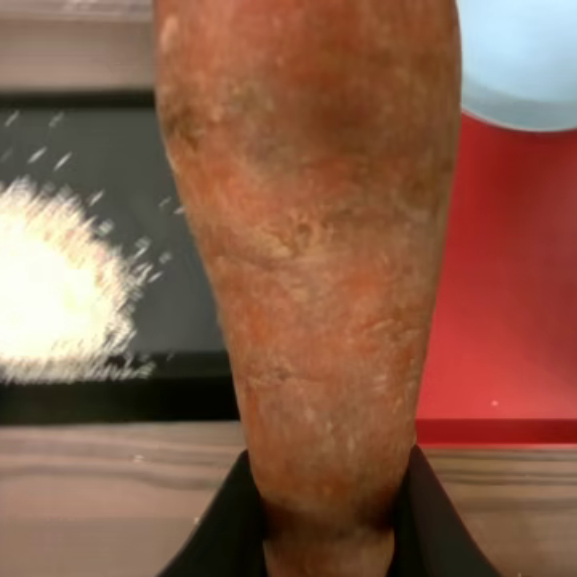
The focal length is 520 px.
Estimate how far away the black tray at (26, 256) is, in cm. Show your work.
Real size: about 18.9 cm
Endpoints: (25, 96), (29, 423)
Apparent size = sqrt((29 - 25)^2 + (423 - 96)^2) = 327 px
Distance from the camera = focal length * real size / apparent size = 520 * 18.9 / 327 = 30.1 cm
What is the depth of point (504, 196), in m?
0.311
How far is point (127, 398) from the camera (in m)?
0.331
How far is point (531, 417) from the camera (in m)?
0.368
